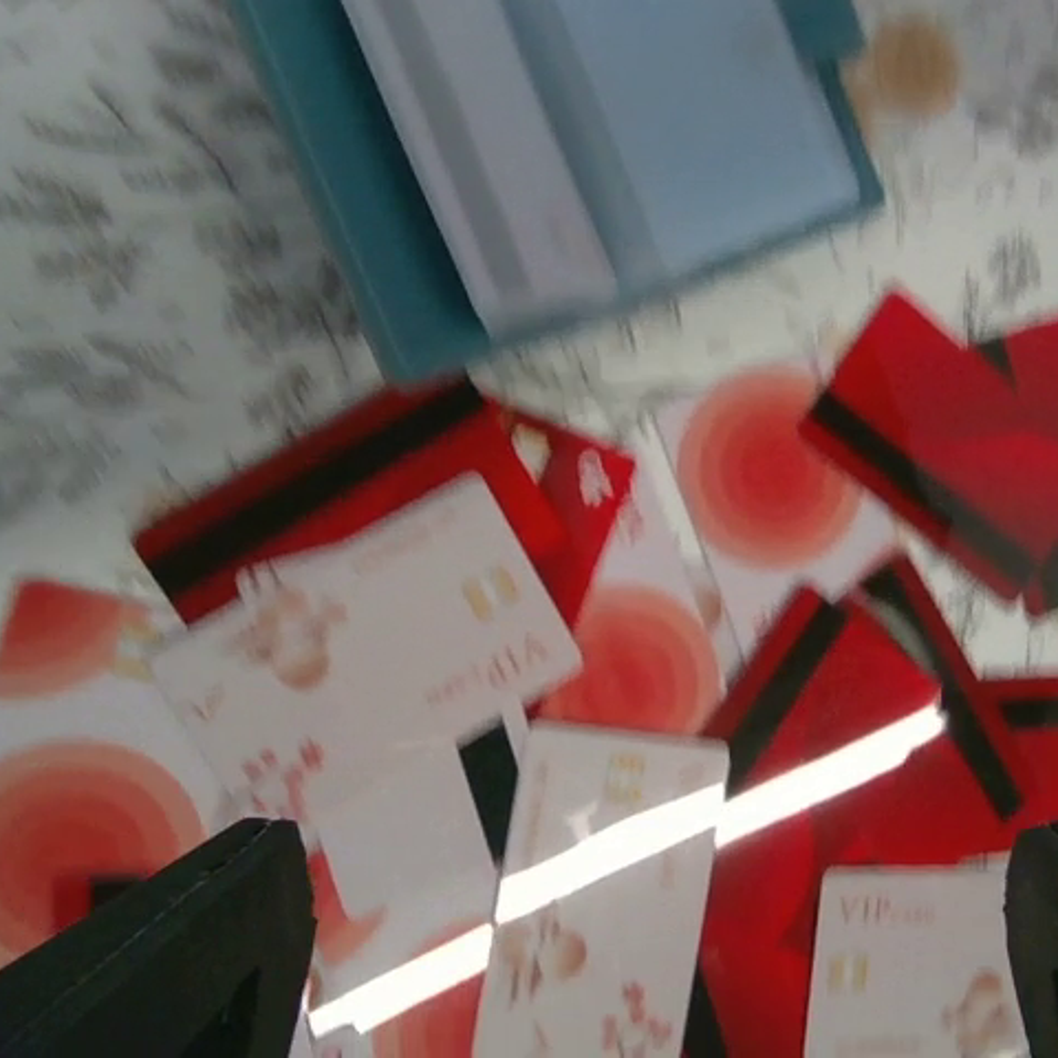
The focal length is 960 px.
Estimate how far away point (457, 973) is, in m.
0.232
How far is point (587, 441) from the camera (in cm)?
24.1
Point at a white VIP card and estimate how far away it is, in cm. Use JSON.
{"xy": [605, 880], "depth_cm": 24.1}
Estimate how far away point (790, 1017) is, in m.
0.256
